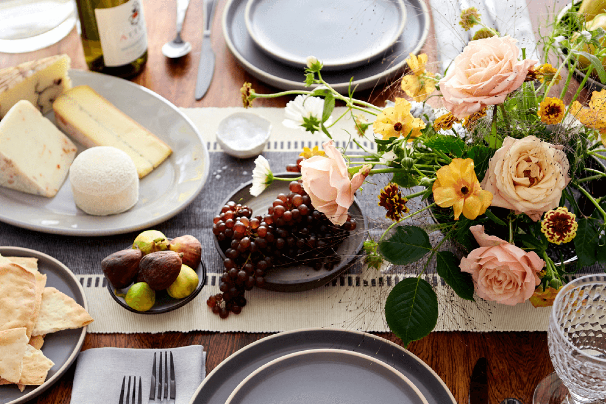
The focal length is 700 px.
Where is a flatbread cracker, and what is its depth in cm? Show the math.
Position in the image: (59, 313)
Opposite edges: (39, 313), (89, 314)
Apparent span = √((89 − 39)² + (314 − 313)²) = 50 px
True span ≈ 5.1 cm
Depth = focal length × true span / apparent span = 700 × 5.1 / 50 = 71.4 cm
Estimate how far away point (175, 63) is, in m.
1.028
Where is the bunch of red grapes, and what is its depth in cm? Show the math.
Position in the image: (272, 244)
Opposite edges: (206, 301), (349, 216)
Apparent span = √((349 − 206)² + (301 − 216)²) = 166 px
True span ≈ 17.8 cm
Depth = focal length × true span / apparent span = 700 × 17.8 / 166 = 75.1 cm
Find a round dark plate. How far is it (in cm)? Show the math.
Position in the image: (299, 272)
Opposite edges: (231, 194), (342, 272)
Apparent span = √((342 − 231)² + (272 − 194)²) = 136 px
True span ≈ 14.9 cm
Depth = focal length × true span / apparent span = 700 × 14.9 / 136 = 76.7 cm
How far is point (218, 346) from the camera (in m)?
0.732
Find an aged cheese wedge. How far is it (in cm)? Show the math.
Position in the image: (107, 128)
Opposite edges: (57, 99), (164, 159)
Apparent span = √((164 − 57)² + (159 − 99)²) = 123 px
True span ≈ 16.1 cm
Depth = focal length × true span / apparent span = 700 × 16.1 / 123 = 91.6 cm
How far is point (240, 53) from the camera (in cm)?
99.7
